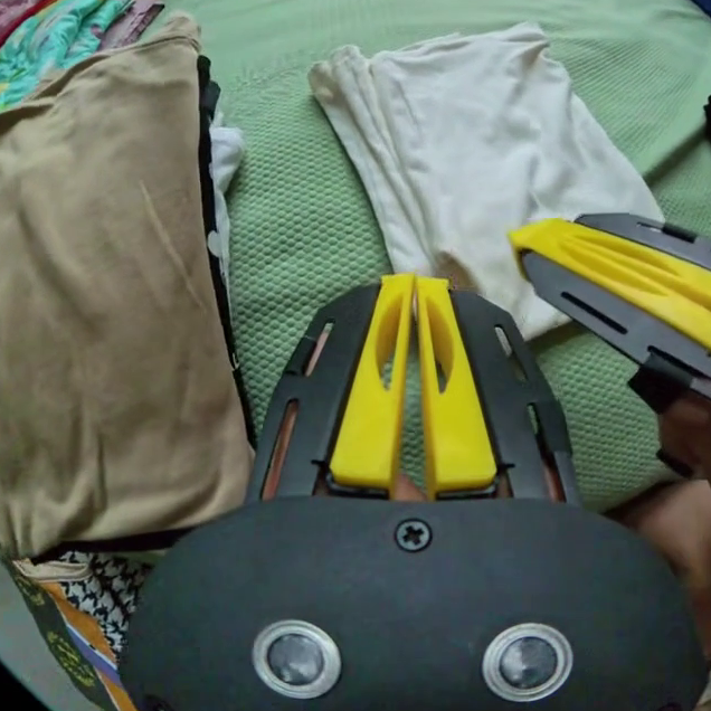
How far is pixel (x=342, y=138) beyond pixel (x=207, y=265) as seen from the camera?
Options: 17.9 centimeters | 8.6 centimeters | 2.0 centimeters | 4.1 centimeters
4.1 centimeters
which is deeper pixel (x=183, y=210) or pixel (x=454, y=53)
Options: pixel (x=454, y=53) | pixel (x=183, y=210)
pixel (x=454, y=53)
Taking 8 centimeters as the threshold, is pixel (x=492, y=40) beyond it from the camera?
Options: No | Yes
Yes
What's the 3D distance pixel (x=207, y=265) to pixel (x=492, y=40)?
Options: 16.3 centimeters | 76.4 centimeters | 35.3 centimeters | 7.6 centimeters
35.3 centimeters
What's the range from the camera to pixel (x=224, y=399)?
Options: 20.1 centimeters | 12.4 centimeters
20.1 centimeters
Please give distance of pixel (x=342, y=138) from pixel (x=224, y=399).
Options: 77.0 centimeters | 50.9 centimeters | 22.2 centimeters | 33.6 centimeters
22.2 centimeters
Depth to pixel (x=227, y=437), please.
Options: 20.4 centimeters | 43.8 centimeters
20.4 centimeters
